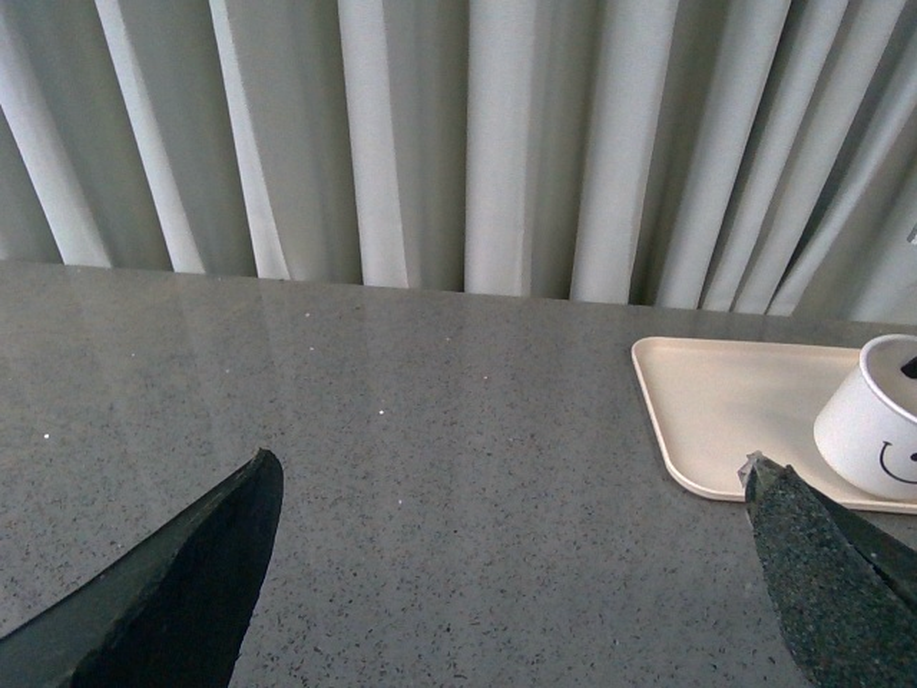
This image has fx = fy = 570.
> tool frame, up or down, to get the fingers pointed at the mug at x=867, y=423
Down.
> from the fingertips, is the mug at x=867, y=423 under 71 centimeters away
Yep.
